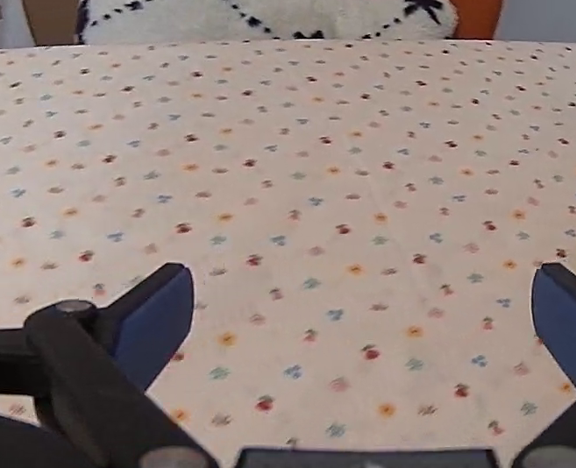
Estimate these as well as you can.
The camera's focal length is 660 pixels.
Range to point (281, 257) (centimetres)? The camera is 34.7 cm from point (281, 257).
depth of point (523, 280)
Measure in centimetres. About 34.2 cm.
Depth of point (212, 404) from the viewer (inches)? Point (212, 404) sits about 10.8 in away.
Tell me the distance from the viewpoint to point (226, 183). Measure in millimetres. It's 389 mm away.
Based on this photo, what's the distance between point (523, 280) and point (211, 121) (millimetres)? The distance is about 230 mm.
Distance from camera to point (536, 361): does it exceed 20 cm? yes
